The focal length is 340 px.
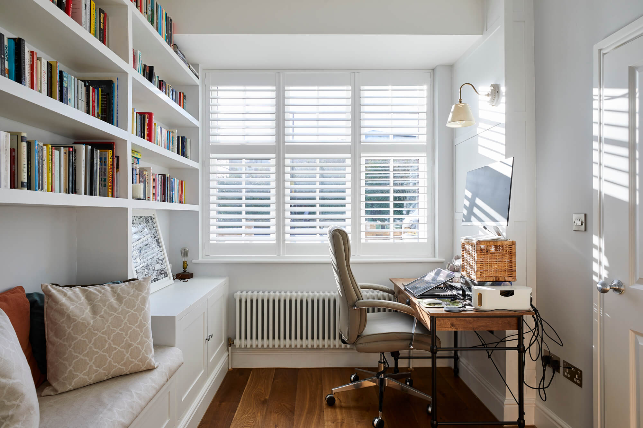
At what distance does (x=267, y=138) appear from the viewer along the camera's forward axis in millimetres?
3068

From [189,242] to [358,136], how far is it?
1.78 meters

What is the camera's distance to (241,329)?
2838mm

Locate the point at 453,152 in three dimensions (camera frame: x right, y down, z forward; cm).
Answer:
(117, -55, 300)

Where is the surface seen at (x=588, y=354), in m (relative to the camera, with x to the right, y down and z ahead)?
(1.38, 0.73, 1.75)

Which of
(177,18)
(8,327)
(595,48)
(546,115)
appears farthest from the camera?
(177,18)

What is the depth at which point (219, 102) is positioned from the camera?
3066mm

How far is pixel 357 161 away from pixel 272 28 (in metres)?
1.26

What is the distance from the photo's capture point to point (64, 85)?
1467 millimetres

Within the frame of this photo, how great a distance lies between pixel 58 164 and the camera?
1.43 metres

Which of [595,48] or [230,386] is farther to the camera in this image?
[230,386]

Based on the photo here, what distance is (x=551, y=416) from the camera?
201 cm

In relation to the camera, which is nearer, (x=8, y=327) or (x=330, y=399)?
(x=8, y=327)

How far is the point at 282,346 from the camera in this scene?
283 centimetres

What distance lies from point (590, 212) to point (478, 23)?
163 centimetres

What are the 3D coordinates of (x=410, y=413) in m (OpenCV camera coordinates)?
(0.59, 1.33, 2.25)

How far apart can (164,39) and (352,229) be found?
2049 mm

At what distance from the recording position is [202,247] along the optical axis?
120 inches

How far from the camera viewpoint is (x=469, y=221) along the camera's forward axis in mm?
2576

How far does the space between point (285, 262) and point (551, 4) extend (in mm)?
2545

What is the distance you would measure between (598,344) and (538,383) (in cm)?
63

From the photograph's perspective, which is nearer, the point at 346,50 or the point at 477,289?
the point at 477,289

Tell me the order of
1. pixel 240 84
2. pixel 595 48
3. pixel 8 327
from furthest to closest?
1. pixel 240 84
2. pixel 595 48
3. pixel 8 327
